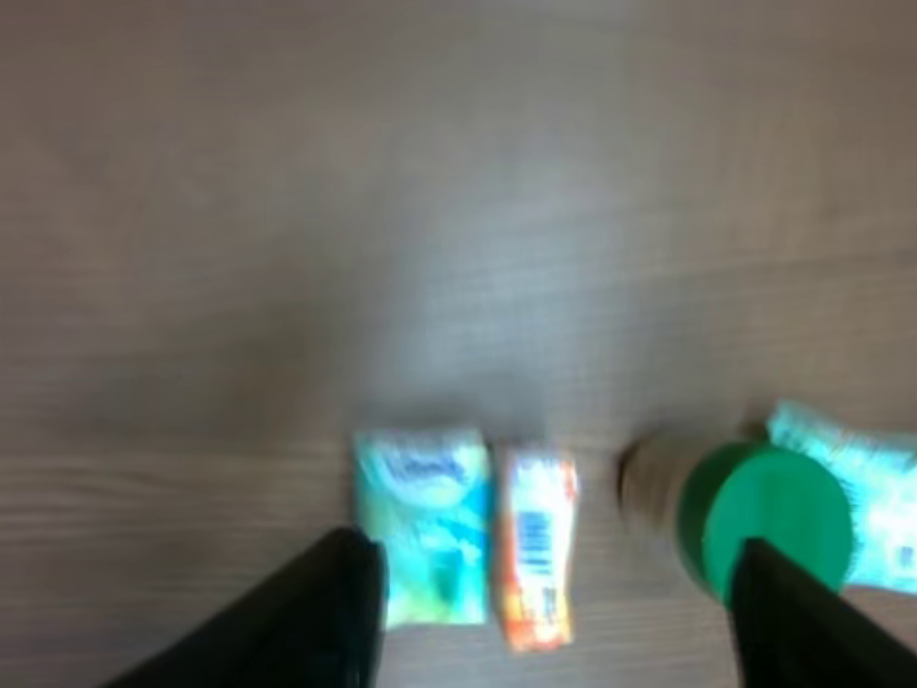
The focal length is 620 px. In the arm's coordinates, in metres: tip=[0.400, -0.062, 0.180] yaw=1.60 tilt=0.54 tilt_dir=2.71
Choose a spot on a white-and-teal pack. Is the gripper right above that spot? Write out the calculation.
White-and-teal pack: at (423, 469)
Where the gripper would land: (446, 441)
Gap right in the picture ≈ -0.008 m
Gap up in the picture ≈ -0.011 m
Picture right, in the arm's axes = (cos(yaw), sin(yaw)) = (cos(1.60), sin(1.60)) = (-0.029, 1.000)
Picture up, in the arm's axes = (-sin(yaw), cos(yaw)) = (-1.000, -0.029)
Move = gap right · picture right + gap up · picture up = -0.008 · (-0.029, 1.000) + (-0.011) · (-1.000, -0.029) = (0.011, -0.008) m
Target = tip + move = (0.400, -0.062) + (0.011, -0.008) = (0.411, -0.070) m
Length of the move = √(0.011² + (-0.008)²) = 0.014 m
Lined up (within 0.02 m)? 0.014 < 0.02, so yes
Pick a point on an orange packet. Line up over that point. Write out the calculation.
Orange packet: at (541, 476)
Where the gripper would land: (446, 441)
Gap right in the picture ≈ 0.034 m
Gap up in the picture ≈ -0.012 m
Picture right, in the arm's axes = (cos(yaw), sin(yaw)) = (cos(1.60), sin(1.60)) = (-0.029, 1.000)
Picture up, in the arm's axes = (-sin(yaw), cos(yaw)) = (-1.000, -0.029)
Move = gap right · picture right + gap up · picture up = 0.034 · (-0.029, 1.000) + (-0.012) · (-1.000, -0.029) = (0.011, 0.034) m
Target = tip + move = (0.400, -0.062) + (0.011, 0.034) = (0.411, -0.028) m
Length of the move = √(0.011² + 0.034²) = 0.036 m
Lined up to begin with (within 0.02 m)? 0.036 ≥ 0.02, so no
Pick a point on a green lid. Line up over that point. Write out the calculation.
Green lid: at (763, 494)
Where the gripper would land: (446, 441)
Gap right in the picture ≈ 0.108 m
Gap up in the picture ≈ -0.015 m
Picture right, in the arm's axes = (cos(yaw), sin(yaw)) = (cos(1.60), sin(1.60)) = (-0.029, 1.000)
Picture up, in the arm's axes = (-sin(yaw), cos(yaw)) = (-1.000, -0.029)
Move = gap right · picture right + gap up · picture up = 0.108 · (-0.029, 1.000) + (-0.015) · (-1.000, -0.029) = (0.012, 0.108) m
Target = tip + move = (0.400, -0.062) + (0.012, 0.108) = (0.412, 0.046) m
Length of the move = √(0.012² + 0.108²) = 0.109 m
Lined up to begin with (within 0.02 m)? 0.109 ≥ 0.02, so no
